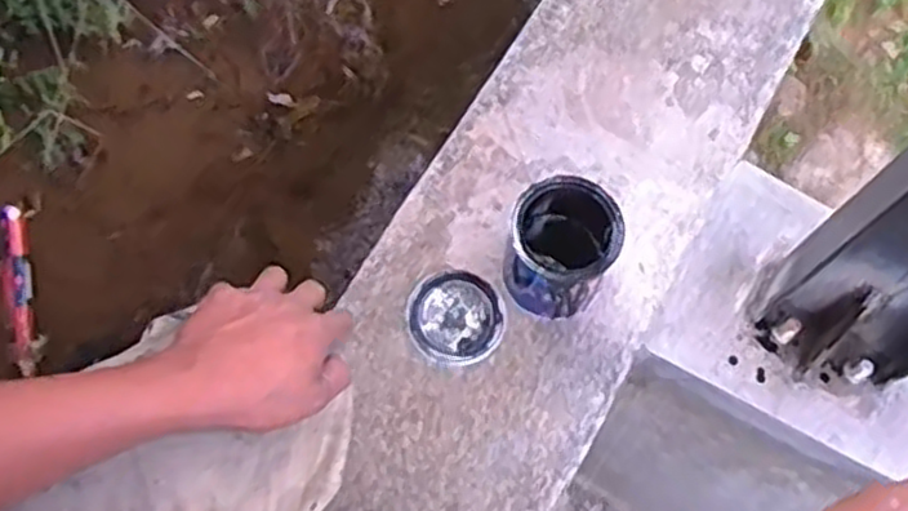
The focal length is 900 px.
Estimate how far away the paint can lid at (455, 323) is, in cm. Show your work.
Edges: (405, 318), (506, 318)
True size ≈ 10.8 cm
Apparent size = 506 - 405 = 101 px
Distance = focal length * true size / apparent size = 900 * 10.8 / 101 = 96.2 cm
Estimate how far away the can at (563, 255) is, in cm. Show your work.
Edges: (563, 174), (563, 317)
True size ≈ 14.7 cm
Apparent size = 317 - 174 = 143 px
Distance = focal length * true size / apparent size = 900 * 14.7 / 143 = 92.5 cm
